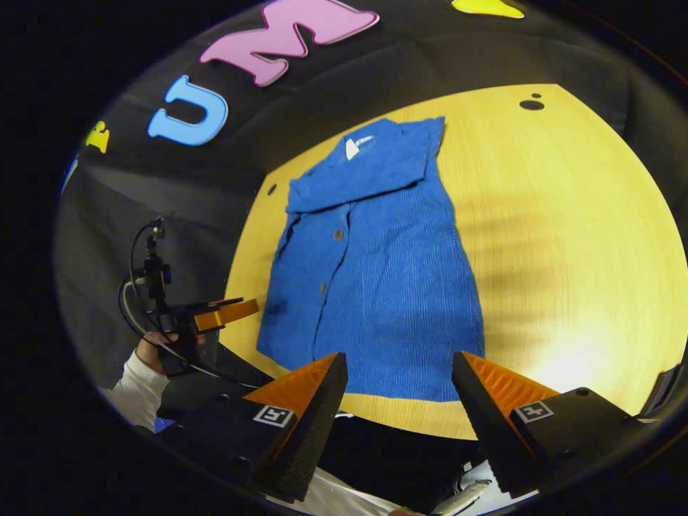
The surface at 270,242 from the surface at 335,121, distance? 469 mm
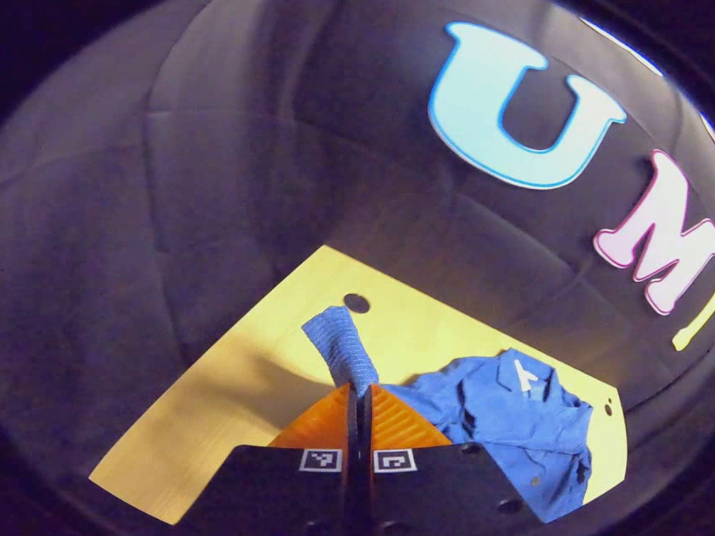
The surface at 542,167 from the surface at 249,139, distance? 551 mm
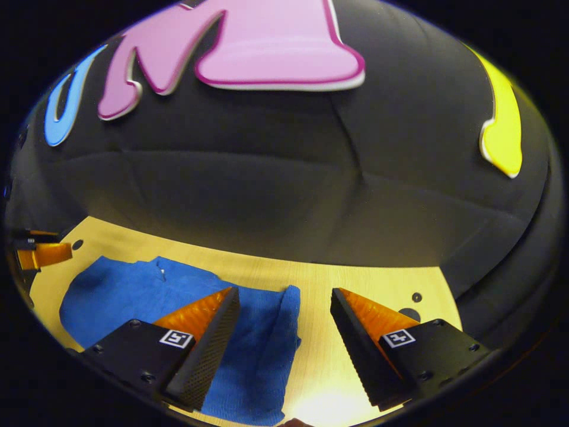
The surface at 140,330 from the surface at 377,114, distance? 270 mm
